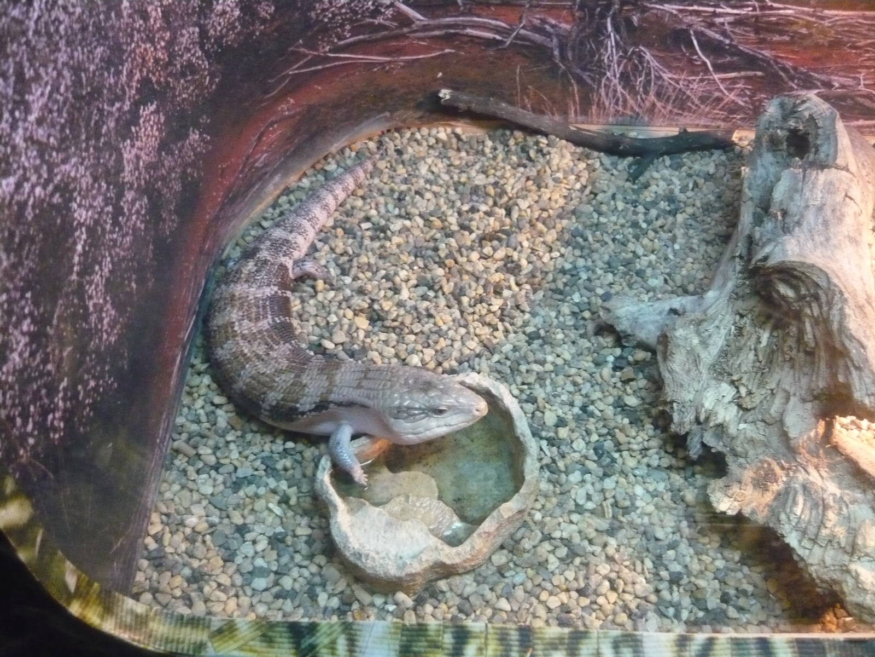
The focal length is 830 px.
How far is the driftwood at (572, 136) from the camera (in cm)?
89.6
